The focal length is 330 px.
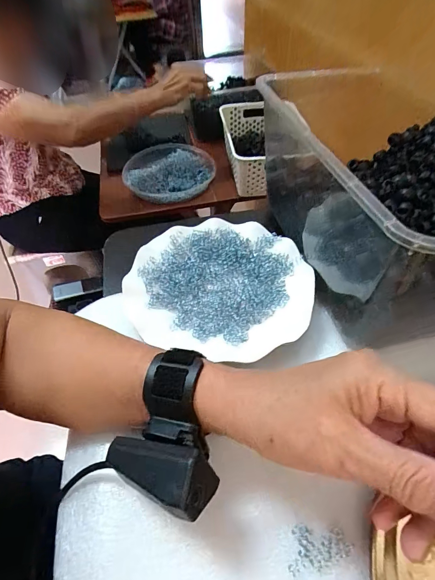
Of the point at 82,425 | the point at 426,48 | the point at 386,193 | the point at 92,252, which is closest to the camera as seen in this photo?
the point at 82,425

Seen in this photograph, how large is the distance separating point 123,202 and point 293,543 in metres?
0.80

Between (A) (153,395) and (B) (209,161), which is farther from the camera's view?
(B) (209,161)

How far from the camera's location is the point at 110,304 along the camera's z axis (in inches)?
13.39

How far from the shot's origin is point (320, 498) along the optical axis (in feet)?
0.73

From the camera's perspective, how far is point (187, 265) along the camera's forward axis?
0.35 meters

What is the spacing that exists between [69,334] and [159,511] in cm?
14.2

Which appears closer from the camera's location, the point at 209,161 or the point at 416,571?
the point at 416,571

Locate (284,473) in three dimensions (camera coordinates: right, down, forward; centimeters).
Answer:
(4.7, 13.0, 23.4)

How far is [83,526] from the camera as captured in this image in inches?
8.81

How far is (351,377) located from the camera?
16.3cm

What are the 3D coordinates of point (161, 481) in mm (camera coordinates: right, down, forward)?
(-31, 107, 185)

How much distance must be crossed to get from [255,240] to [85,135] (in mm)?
552

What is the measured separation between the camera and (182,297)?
1.089 feet

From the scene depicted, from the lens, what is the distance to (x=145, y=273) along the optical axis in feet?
1.14

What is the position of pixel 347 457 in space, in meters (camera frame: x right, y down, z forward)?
(0.058, 0.075, 0.147)

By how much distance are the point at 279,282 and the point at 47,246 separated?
3.109 feet

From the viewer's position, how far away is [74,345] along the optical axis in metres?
0.25

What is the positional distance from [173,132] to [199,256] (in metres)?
0.86

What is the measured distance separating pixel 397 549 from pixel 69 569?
205 mm

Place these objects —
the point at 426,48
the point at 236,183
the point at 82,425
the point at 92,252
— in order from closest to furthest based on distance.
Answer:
the point at 82,425, the point at 426,48, the point at 236,183, the point at 92,252

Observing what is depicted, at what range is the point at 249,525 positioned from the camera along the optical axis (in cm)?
21.9

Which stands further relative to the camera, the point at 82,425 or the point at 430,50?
the point at 430,50
